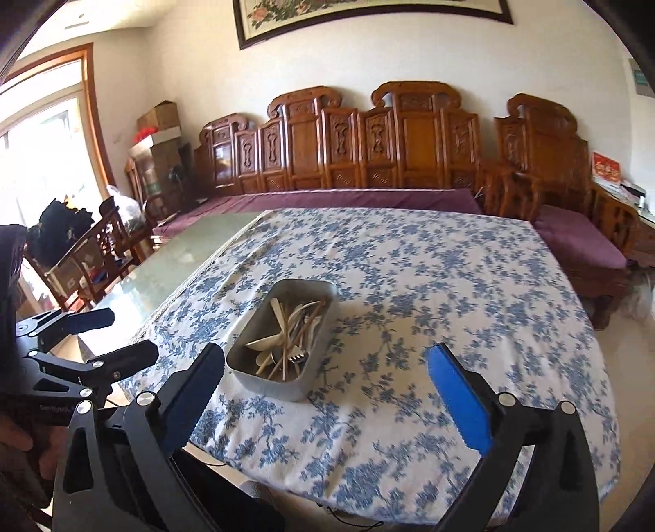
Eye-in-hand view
Q1. how far is it point <277, 79> to point <251, 470>
In cm, please. Write numbers in words.
A1. One hundred eighty-nine centimetres

Q2. Distance between point <381, 244> and point <429, 106> please
In cm, please. Write numbers in words.
A2. One hundred six centimetres

Q3. Of point <251, 470> and point <345, 172>, which is a longer way from the camera?
A3. Point <345, 172>

